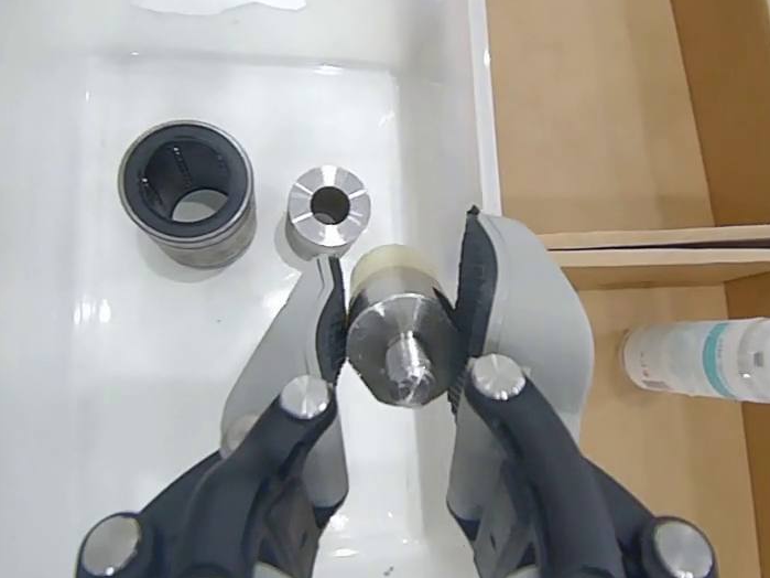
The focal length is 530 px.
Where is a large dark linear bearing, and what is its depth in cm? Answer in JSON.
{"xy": [181, 169], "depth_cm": 24.1}
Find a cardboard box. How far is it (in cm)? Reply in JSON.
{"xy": [700, 136], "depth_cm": 36.9}
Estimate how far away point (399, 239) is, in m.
0.30
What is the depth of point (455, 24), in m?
0.24
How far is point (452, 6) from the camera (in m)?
0.24
